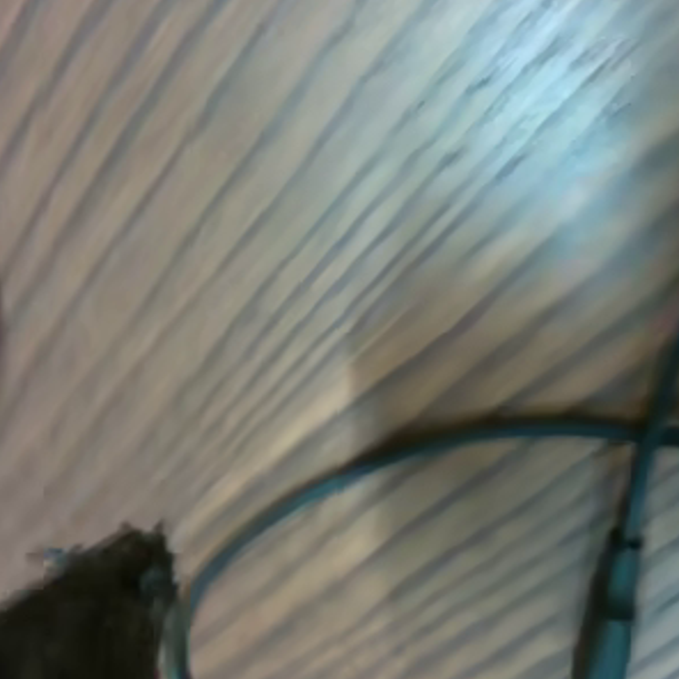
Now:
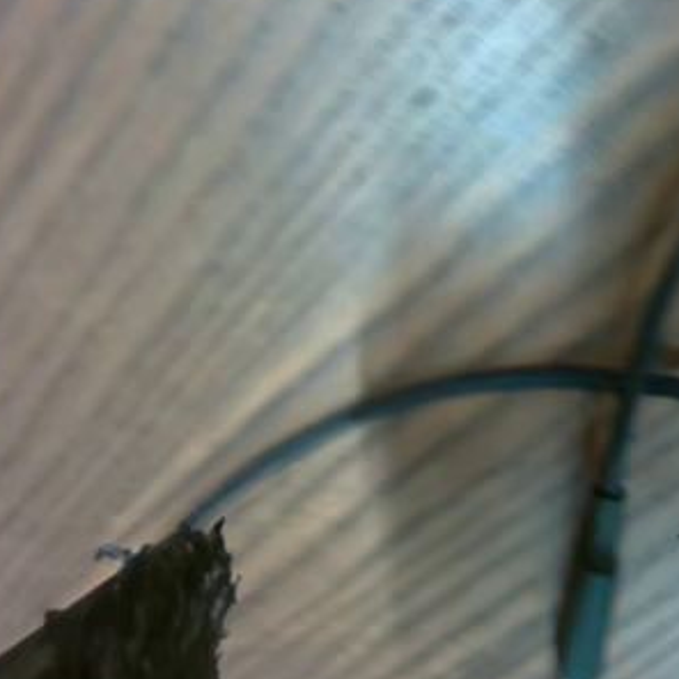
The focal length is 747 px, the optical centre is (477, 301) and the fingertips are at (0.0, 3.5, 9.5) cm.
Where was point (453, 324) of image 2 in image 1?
[476, 372]
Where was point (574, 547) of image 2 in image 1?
[592, 592]
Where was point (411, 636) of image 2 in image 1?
[434, 670]
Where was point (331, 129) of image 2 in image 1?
[364, 184]
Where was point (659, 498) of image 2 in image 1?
[677, 544]
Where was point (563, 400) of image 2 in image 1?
[583, 447]
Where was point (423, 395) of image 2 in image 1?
[449, 438]
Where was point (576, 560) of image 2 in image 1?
[593, 605]
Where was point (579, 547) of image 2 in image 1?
[596, 592]
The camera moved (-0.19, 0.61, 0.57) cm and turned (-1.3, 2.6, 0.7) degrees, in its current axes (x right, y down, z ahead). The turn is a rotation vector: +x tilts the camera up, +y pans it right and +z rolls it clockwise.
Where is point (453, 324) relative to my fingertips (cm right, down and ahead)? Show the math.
Match in image 1: (476, 372)
Lens distortion: small
Corrected for the turn = (476, 372) rotated by (1.3, -2.6, -0.7) degrees = (443, 355)
Disparity in y = 355 - 324 = 31 px
Pixels from centre = 355 - 301 = 54 px
Depth = (focal length * move down - pixels from centre * move ahead) / disparity = (747 * 0.61 - 54 * 0.57) / 31 = (455.67 - 30.78) / 31 = 424.89 / 31 = 13.7 cm
Right of the camera = (x - centre x) * depth / focal length = (453 - 477) * 13.7 / 747 = -0.4 cm
Down from the camera = (y - centre y) * depth / focal length = (324 - 301) * 13.7 / 747 = 0.4 cm
Offset = (right, down, depth) - fingertips = (-0.4, 0.4, 13.7) - (0.0, 3.5, 9.5) = (-0.4, -3.1, 4.2) cm
If I closed now, would that point be between the fingertips? no
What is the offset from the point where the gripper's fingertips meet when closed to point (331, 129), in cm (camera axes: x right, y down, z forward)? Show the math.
Match in image 1: (364, 184)
Lens distortion: small
Corrected for the turn = (364, 184) rotated by (1.3, -2.6, -0.7) degrees = (327, 167)
Disparity in y = 167 - 129 = 38 px
Pixels from centre = 167 - 301 = -134 px
Depth = (focal length * move down - pixels from centre * move ahead) / disparity = (747 * 0.61 - (-134) * 0.57) / 38 = (455.67 - (-76.38)) / 38 = 532.05 / 38 = 14.0 cm
Right of the camera = (x - centre x) * depth / focal length = (331 - 477) * 14.0 / 747 = -2.7 cm
Down from the camera = (y - centre y) * depth / focal length = (129 - 301) * 14.0 / 747 = -3.2 cm
Offset = (right, down, depth) - fingertips = (-2.7, -3.2, 14.0) - (0.0, 3.5, 9.5) = (-2.7, -6.7, 4.5) cm
If I closed now, would that point be between the fingertips? no
